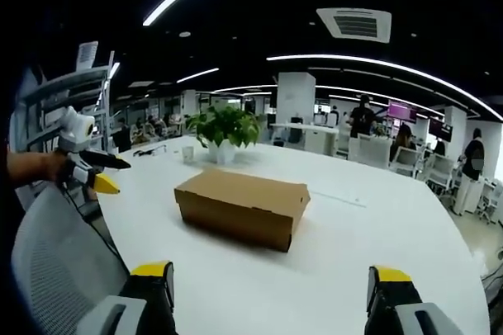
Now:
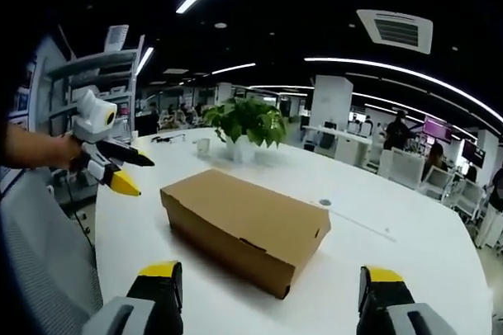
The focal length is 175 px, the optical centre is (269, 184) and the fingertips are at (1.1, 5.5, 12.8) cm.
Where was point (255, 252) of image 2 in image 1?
[262, 215]
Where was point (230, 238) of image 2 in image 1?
[241, 211]
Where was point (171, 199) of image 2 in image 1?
[186, 194]
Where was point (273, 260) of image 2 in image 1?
[277, 218]
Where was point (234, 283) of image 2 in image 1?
[246, 248]
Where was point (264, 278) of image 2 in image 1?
[270, 237]
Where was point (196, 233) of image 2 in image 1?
[210, 216]
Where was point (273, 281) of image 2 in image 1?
[278, 237]
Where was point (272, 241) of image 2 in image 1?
[273, 206]
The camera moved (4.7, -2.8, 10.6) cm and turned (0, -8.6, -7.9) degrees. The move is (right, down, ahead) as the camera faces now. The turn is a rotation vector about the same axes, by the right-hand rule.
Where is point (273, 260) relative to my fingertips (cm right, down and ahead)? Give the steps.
In image 1: (277, 218)
Lens distortion: too large to triangulate
Depth ≈ 19.4 cm
Right of the camera ≈ 0.5 cm
Down from the camera ≈ 9.0 cm
Offset = (right, down, depth) − fingertips = (0.5, 9.0, 19.4) − (1.1, 5.5, 12.8) = (-0.6, 3.5, 6.6) cm
Between the fingers? no
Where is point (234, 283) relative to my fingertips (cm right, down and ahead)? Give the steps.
In image 1: (246, 248)
Lens distortion: too large to triangulate
Depth ≈ 24.1 cm
Right of the camera ≈ -5.6 cm
Down from the camera ≈ 15.6 cm
Offset = (right, down, depth) − fingertips = (-5.6, 15.6, 24.1) − (1.1, 5.5, 12.8) = (-6.7, 10.1, 11.3) cm
Between the fingers? no
